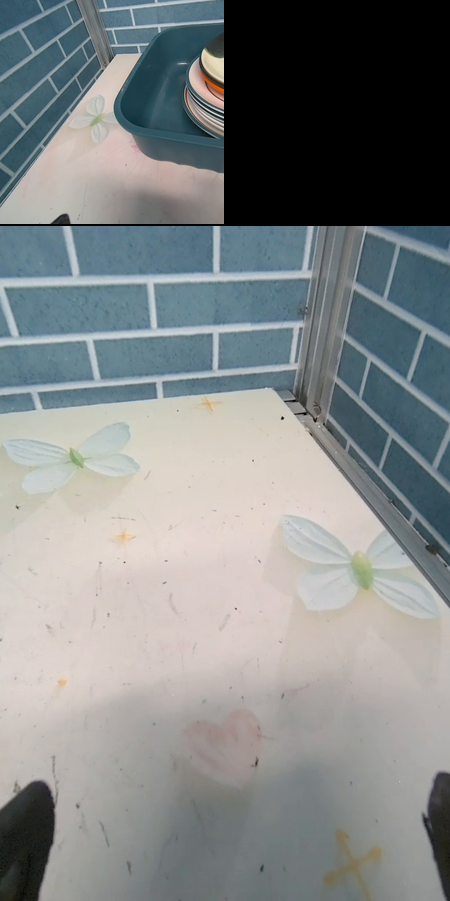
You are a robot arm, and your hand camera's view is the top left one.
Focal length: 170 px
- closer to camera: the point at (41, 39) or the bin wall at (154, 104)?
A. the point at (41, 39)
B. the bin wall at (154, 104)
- B
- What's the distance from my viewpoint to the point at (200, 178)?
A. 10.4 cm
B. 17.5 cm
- B
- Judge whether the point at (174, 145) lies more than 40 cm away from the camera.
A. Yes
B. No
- B
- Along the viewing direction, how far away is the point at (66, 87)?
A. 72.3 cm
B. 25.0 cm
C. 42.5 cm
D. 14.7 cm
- C
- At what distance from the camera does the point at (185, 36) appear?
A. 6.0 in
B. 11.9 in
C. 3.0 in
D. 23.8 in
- B
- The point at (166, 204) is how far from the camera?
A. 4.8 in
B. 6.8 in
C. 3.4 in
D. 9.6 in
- B
